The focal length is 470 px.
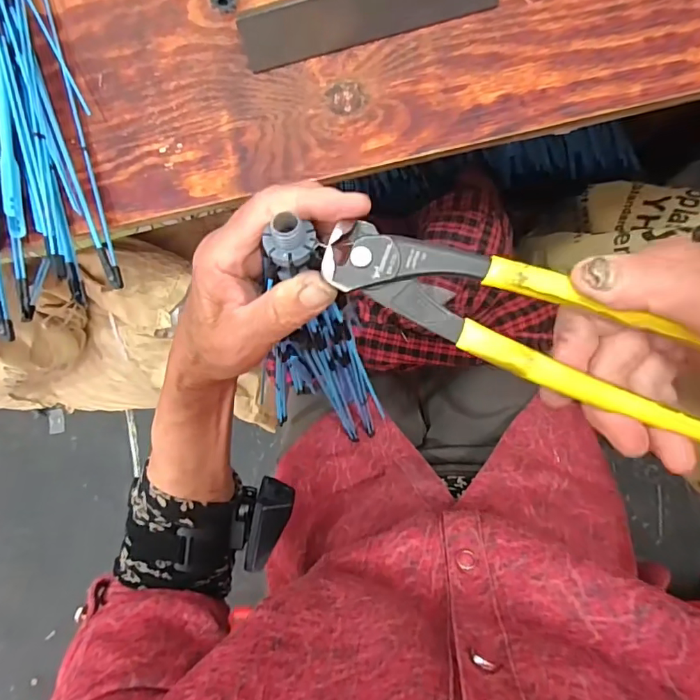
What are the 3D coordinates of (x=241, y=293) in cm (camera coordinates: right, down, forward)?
(-5.6, -2.9, 23.7)

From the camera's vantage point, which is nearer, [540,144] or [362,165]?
[362,165]

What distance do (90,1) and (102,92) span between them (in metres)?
0.089

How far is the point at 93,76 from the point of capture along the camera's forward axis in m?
0.379

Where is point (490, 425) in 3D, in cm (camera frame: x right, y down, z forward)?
(14.9, 7.8, 51.8)

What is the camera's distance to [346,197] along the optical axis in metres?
0.204

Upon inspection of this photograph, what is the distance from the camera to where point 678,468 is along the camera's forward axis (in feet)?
0.690

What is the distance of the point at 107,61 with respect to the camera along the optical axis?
37.8 cm

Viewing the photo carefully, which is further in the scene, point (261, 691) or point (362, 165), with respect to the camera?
point (362, 165)

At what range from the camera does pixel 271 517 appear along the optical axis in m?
0.360

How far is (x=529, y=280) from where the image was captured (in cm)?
20.7

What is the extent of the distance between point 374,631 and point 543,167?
0.847 m

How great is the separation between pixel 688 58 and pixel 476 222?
25.6cm

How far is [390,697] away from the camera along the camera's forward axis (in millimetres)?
210

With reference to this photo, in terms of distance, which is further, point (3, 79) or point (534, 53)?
point (3, 79)

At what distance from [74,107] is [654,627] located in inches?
20.46

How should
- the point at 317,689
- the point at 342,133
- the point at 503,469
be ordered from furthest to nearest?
the point at 503,469 > the point at 342,133 > the point at 317,689

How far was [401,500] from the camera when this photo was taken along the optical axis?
44.1cm

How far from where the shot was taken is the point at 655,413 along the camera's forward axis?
21.1cm

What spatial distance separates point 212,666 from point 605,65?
440mm

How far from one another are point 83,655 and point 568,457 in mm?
433

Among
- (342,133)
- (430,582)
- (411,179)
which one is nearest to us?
(430,582)

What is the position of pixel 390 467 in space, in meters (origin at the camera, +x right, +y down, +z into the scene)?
(0.041, 0.118, 0.501)
